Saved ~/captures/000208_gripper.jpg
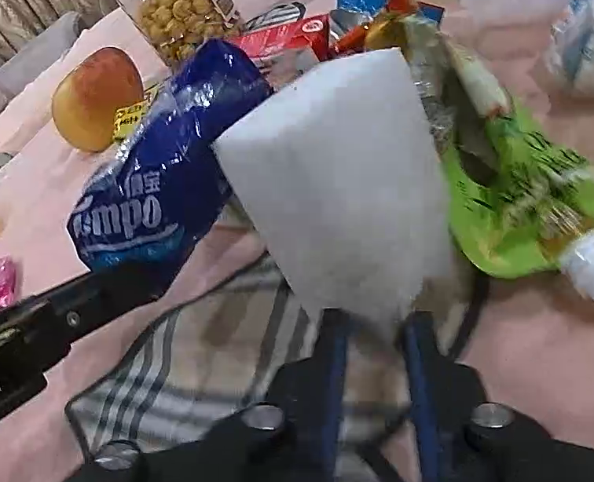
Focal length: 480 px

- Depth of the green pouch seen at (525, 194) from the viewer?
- around 13.9 cm
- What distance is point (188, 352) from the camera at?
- around 20.1 cm
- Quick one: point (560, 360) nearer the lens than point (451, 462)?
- no
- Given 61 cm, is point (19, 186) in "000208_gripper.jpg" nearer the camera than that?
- yes
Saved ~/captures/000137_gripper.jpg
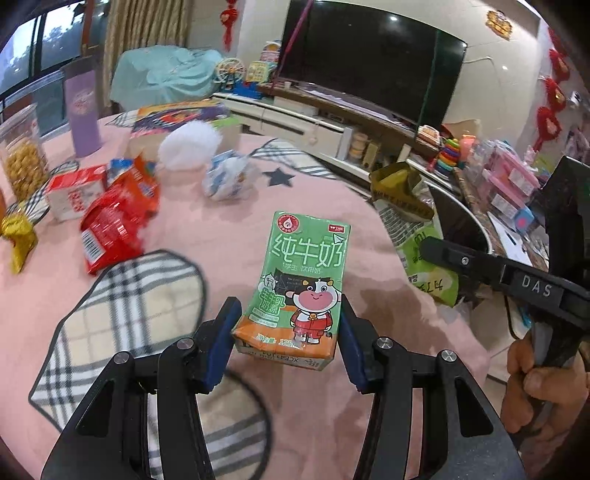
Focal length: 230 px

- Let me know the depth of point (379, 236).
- around 23.9 cm
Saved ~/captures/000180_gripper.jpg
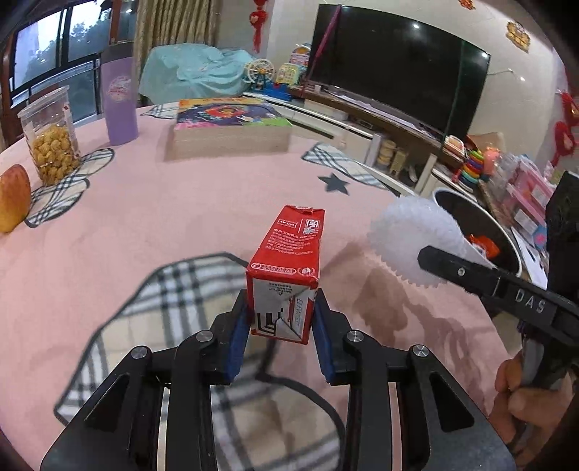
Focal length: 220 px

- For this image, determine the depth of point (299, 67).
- around 136.3 cm
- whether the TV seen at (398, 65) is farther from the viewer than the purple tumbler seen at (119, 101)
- yes
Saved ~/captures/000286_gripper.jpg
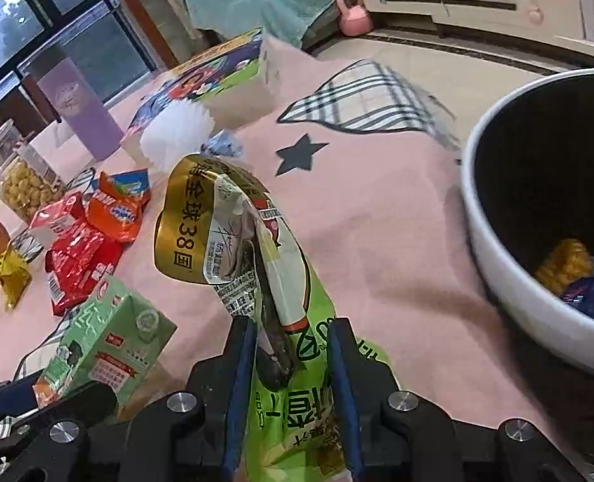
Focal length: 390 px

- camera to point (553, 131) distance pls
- around 21.0 cm
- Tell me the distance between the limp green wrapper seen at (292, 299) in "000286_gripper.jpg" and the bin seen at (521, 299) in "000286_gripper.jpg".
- around 8.7 cm
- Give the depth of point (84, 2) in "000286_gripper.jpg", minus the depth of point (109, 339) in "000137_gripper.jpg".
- 277.4 cm
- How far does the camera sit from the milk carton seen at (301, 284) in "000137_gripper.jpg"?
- around 11.0 cm
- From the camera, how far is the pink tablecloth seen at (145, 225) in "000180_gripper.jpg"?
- around 18.2 cm
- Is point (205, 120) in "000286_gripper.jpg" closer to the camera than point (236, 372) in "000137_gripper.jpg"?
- no
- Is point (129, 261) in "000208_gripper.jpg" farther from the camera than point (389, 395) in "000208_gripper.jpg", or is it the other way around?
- point (129, 261) in "000208_gripper.jpg"
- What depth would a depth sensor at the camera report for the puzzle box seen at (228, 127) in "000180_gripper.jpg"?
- around 27.6 cm
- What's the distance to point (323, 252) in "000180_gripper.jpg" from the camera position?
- around 19.4 cm
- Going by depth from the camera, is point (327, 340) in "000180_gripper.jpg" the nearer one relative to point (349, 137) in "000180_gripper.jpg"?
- yes
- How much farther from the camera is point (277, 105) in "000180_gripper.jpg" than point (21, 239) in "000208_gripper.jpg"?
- 107.0 cm
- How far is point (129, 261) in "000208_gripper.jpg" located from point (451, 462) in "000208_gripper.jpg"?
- around 13.8 cm
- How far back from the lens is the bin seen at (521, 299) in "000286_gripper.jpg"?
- around 12.8 cm
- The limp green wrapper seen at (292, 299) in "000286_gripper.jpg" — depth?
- around 11.0 cm
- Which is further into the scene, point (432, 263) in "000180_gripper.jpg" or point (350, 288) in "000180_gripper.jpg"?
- point (350, 288) in "000180_gripper.jpg"
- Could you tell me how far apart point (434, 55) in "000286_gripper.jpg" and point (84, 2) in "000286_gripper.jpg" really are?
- around 344.9 cm
